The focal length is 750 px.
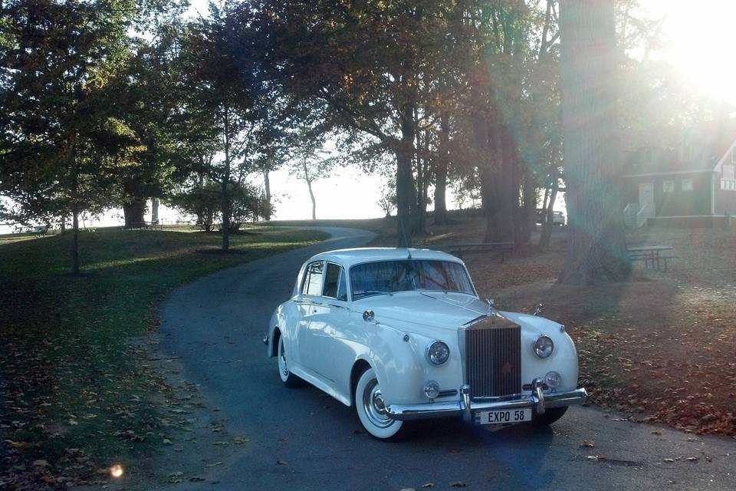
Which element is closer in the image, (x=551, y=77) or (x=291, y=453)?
(x=291, y=453)

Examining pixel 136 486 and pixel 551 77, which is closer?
pixel 136 486

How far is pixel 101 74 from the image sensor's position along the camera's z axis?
68.2 ft

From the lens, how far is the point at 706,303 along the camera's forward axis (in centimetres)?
1336

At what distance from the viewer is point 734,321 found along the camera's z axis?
11492 millimetres

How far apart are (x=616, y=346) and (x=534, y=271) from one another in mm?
11315

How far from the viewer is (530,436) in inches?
284

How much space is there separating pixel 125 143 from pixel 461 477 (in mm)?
19991

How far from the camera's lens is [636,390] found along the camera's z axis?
890 centimetres

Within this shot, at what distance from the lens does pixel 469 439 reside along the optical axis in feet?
23.3

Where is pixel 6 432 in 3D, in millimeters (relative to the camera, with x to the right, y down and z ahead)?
(-3486, 1800, 7258)

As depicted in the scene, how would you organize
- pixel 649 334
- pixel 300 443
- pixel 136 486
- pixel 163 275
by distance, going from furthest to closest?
1. pixel 163 275
2. pixel 649 334
3. pixel 300 443
4. pixel 136 486

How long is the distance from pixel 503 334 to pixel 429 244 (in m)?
29.9

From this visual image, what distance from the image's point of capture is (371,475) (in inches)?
242

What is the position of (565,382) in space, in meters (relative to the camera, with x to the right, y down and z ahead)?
(1.86, 1.29, 7.09)

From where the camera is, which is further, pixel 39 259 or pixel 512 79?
pixel 39 259

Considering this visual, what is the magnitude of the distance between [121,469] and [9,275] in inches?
867

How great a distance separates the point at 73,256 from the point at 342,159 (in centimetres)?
975

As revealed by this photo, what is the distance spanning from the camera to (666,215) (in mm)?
45281

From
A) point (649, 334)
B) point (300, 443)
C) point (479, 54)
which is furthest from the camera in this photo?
point (479, 54)

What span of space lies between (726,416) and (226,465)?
4977mm

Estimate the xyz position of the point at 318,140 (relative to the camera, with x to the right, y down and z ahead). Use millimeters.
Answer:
(-1656, -3505, 25203)

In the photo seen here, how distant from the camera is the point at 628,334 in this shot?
11477 millimetres
